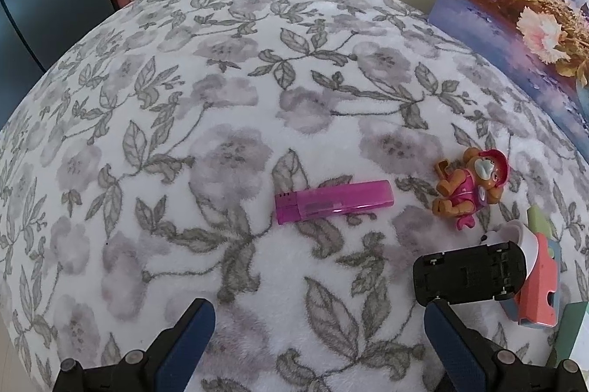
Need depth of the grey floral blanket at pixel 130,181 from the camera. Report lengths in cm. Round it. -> 17 cm
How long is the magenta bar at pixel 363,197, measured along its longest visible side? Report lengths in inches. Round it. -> 3 in
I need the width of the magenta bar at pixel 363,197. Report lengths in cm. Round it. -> 2 cm
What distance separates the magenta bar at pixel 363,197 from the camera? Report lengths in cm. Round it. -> 18 cm
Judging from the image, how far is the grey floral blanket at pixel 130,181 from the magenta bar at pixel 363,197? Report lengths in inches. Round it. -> 7 in
